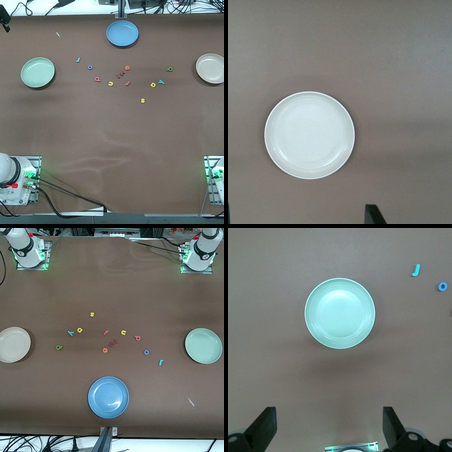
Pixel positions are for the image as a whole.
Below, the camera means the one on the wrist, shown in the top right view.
I need the width of the beige plate located at (x=309, y=135). [inches]
Answer:
Roughly 7.8 inches.
What's the range from the camera to the beige plate located at (x=309, y=135) in inches?
Answer:
I'd estimate 20.7 inches.
